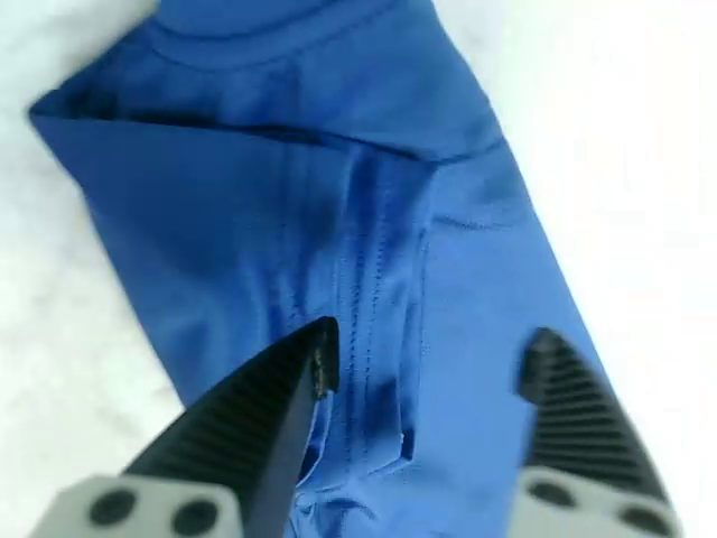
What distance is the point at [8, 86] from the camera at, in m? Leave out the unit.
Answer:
0.146
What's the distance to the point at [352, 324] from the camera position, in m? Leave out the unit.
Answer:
0.168
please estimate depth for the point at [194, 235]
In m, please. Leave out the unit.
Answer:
0.156
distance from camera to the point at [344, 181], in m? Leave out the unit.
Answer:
0.154
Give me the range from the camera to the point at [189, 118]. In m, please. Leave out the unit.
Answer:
0.148
